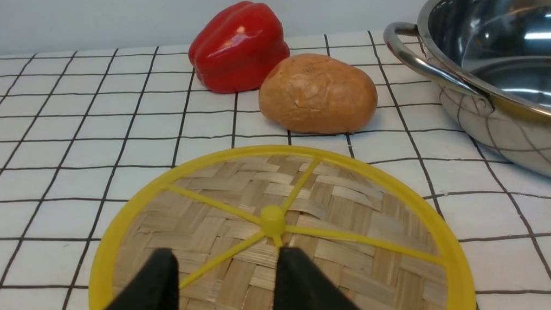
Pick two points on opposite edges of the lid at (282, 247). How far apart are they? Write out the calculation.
True size ≈ 21.4 cm
Endpoints: (99, 247), (460, 248)
Size in the image = √((460 − 99)² + (248 − 247)²) = 361 px
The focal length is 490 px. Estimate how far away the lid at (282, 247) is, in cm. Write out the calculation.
Distance = focal length × true size ÷ size in the image = 490 × 21.4 ÷ 361 = 29.0 cm
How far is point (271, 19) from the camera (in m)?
0.440
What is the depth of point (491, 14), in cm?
45.0
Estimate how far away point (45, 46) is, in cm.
57.4
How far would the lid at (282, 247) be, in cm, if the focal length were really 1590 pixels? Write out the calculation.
Distance = focal length × true size ÷ size in the image = 1590 × 21.4 ÷ 361 = 94.3 cm
